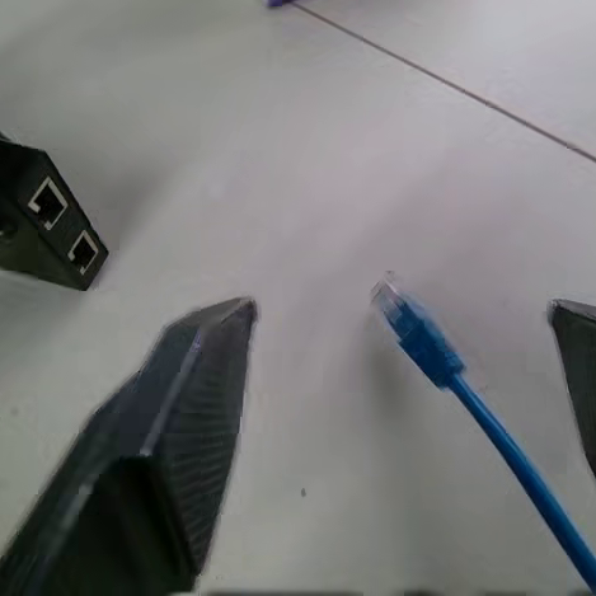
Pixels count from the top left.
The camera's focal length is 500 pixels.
width of the port @ (48, 202)?
Answer: 1.0 centimetres
Compute the depth of the port @ (48, 202) in camera coordinates.
Answer: 15.5 centimetres
